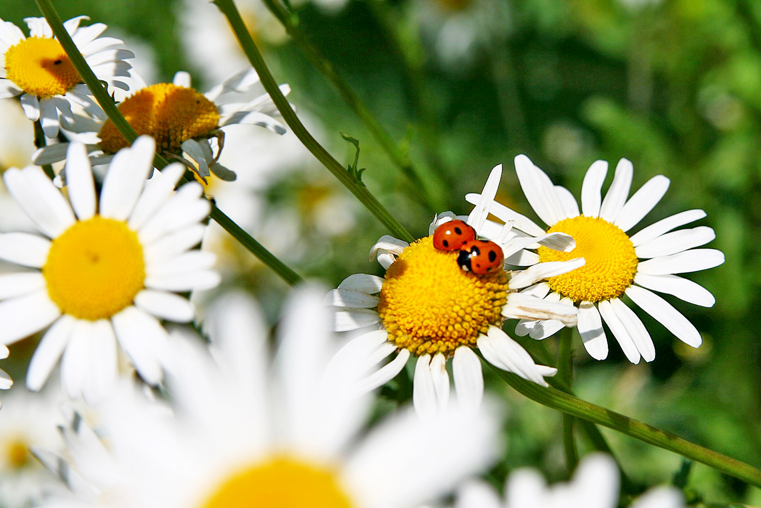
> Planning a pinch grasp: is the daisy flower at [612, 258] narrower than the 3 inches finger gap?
Yes
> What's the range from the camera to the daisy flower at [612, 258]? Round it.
About 7 inches
